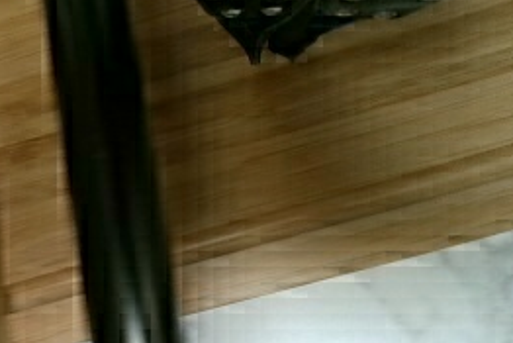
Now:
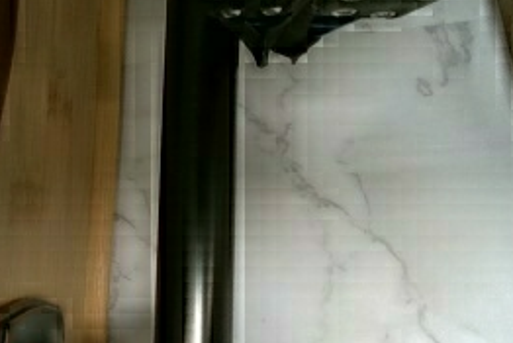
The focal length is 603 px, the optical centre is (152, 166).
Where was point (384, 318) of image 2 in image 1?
out of view
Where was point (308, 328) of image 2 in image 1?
out of view
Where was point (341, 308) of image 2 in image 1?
out of view
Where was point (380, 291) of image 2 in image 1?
out of view
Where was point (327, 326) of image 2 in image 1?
out of view
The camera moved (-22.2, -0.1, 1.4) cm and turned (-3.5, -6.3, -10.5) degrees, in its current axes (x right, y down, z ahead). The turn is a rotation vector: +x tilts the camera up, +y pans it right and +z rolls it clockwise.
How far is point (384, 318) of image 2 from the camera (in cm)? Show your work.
Match in image 1: out of view, so can't triangulate
Depth by eye ≈ 20.8 cm
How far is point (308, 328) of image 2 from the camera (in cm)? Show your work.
Match in image 1: out of view, so can't triangulate
Depth by eye ≈ 21.3 cm
